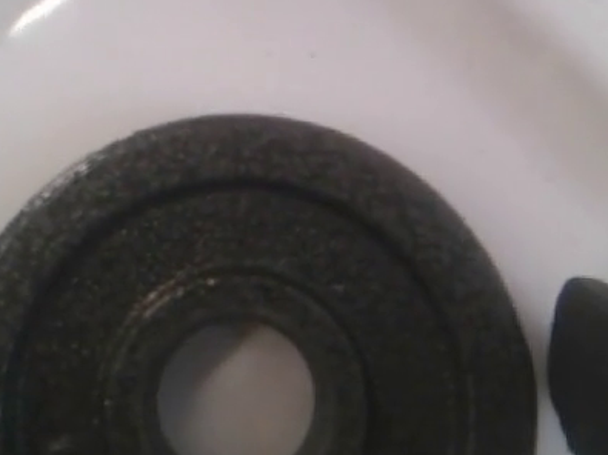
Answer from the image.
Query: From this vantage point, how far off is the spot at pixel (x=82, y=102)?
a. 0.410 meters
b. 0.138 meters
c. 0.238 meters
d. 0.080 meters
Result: b
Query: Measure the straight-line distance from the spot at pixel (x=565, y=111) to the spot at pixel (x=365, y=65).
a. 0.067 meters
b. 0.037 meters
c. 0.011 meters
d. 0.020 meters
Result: b
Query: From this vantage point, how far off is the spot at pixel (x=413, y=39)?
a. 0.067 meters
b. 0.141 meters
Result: b
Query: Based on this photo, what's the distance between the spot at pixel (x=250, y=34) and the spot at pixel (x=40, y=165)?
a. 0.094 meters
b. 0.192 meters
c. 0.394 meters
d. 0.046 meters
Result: d
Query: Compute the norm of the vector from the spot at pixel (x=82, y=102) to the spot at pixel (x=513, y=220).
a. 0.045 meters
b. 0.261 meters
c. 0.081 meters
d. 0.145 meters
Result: c
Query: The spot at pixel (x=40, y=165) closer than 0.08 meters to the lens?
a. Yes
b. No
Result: b
